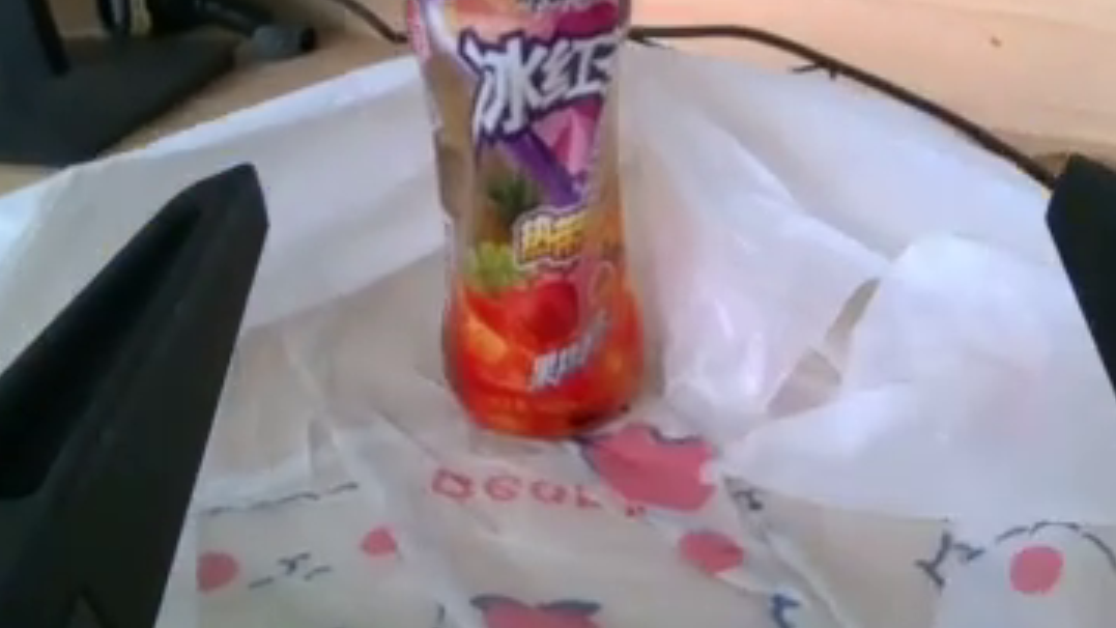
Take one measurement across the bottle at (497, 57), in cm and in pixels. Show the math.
Real size ≈ 5.1 cm
Endpoints: (421, 59), (617, 55)
Size in the image = √((617 − 421)² + (59 − 55)²) = 196 px
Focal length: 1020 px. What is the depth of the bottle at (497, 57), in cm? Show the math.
Depth = focal length × real size / size in the image = 1020 × 5.1 / 196 = 26.5 cm
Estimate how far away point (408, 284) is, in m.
0.379
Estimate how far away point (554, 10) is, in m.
0.255
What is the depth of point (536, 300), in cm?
29.5
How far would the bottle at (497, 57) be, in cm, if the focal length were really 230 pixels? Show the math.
Depth = focal length × real size / size in the image = 230 × 5.1 / 196 = 6.0 cm
